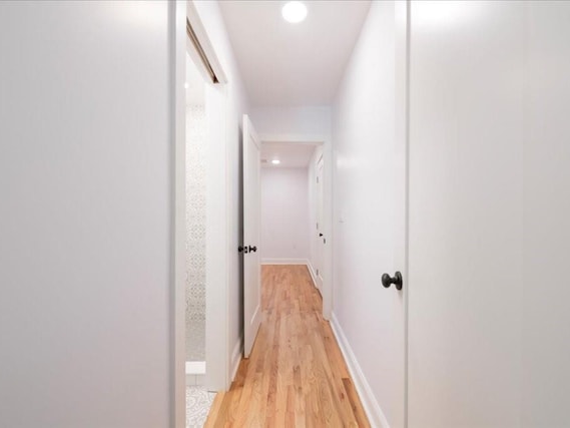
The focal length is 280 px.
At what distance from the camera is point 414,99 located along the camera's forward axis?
86 centimetres

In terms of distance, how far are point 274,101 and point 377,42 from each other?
68.5 inches

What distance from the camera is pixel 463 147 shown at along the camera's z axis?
2.06 feet

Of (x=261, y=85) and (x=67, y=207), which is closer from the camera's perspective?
(x=67, y=207)

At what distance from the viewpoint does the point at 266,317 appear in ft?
11.1

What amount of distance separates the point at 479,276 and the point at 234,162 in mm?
1919

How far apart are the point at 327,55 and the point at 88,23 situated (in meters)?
2.13

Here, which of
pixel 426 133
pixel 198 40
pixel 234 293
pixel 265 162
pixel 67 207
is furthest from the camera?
pixel 265 162

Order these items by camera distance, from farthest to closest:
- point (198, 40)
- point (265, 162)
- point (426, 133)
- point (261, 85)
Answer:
point (265, 162)
point (261, 85)
point (198, 40)
point (426, 133)

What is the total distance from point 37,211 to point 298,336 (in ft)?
8.92

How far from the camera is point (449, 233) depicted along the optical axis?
68 centimetres

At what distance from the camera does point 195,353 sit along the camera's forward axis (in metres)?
2.21

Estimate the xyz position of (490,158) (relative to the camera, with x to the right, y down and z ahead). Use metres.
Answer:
(0.40, -0.11, 0.54)

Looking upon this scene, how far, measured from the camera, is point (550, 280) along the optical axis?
0.42 meters

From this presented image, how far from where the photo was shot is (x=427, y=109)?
78cm

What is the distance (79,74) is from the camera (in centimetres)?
56

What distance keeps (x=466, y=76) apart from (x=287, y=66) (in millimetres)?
2167

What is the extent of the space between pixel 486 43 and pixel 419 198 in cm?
41

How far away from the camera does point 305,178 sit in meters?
7.03

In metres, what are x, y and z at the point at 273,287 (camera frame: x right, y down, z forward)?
(-0.18, 1.25, 4.84)

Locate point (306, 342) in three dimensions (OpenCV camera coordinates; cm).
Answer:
(20, 122, 270)

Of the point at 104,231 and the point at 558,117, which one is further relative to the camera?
the point at 104,231

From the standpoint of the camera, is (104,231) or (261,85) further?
(261,85)
